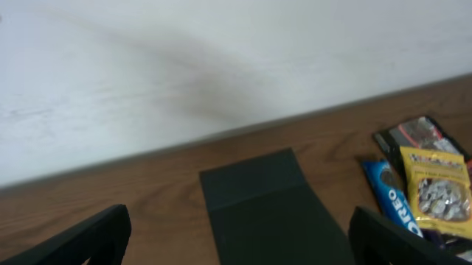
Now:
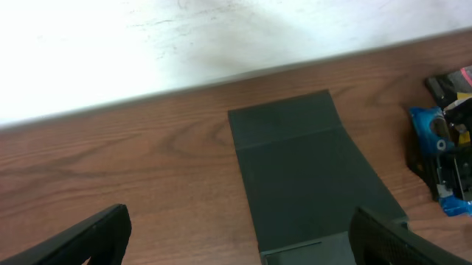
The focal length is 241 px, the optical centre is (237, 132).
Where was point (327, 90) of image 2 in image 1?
[290, 149]
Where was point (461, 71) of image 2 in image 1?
[399, 127]
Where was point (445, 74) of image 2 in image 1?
[387, 130]
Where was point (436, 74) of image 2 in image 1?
[380, 130]
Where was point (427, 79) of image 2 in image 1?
[373, 135]
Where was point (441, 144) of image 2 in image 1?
[392, 194]
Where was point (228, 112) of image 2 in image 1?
[199, 173]
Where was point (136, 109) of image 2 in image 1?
[107, 173]
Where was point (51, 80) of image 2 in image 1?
[18, 150]
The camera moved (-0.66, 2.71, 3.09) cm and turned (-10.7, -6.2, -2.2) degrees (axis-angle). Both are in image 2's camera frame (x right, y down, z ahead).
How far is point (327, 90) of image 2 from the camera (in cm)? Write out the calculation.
In image 1: (290, 149)
Lens distortion: small
Corrected for the turn = (290, 149) rotated by (10.7, 6.2, 2.2) degrees = (319, 106)
Shift in y = 106 - 90 = 16 px
Pixels from centre = 106 - 132 = -26 px
Depth = (focal length · move down - pixels from centre · move ahead) / shift = (241 · 2.71 - (-26) · 3.09) / 16 = (653.11 - (-80.34)) / 16 = 733.45 / 16 = 45.8 cm
